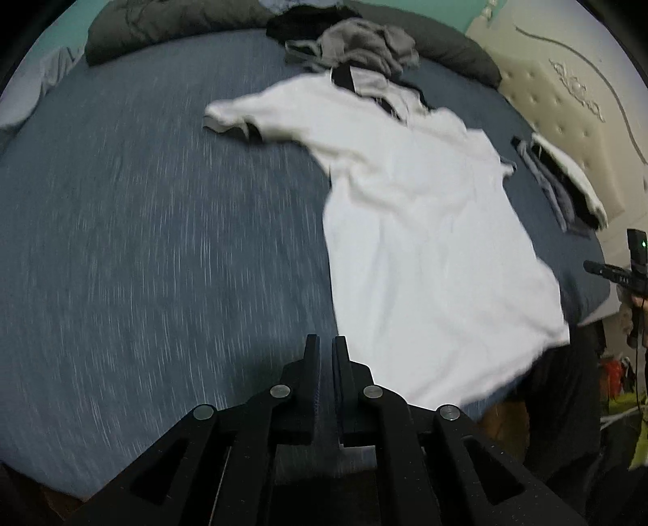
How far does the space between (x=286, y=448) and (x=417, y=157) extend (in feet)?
1.377

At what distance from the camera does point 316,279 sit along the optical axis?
0.241 meters

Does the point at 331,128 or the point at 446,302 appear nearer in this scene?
the point at 446,302

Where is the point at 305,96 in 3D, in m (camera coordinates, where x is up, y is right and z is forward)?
(0.284, -0.036, 0.328)

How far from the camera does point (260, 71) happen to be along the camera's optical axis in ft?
1.177

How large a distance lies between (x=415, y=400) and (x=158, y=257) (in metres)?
0.293

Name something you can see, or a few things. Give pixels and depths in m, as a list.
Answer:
- blue bed (142, 243): 0.202 m

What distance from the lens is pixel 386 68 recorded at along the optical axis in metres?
0.432

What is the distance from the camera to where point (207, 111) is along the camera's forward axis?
0.281m

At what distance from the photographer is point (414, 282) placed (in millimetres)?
262

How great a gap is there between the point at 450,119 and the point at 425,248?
1.311ft

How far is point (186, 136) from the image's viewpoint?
0.854ft

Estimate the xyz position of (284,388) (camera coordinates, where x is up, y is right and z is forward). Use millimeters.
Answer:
(-40, -14, 78)

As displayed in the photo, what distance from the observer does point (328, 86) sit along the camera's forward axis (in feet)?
1.174

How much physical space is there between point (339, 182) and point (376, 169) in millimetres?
62

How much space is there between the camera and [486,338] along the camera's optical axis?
10.20 inches

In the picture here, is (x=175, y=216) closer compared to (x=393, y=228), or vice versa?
(x=175, y=216)

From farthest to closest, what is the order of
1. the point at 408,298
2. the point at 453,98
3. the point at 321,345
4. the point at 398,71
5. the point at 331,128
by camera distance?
the point at 453,98
the point at 398,71
the point at 331,128
the point at 408,298
the point at 321,345
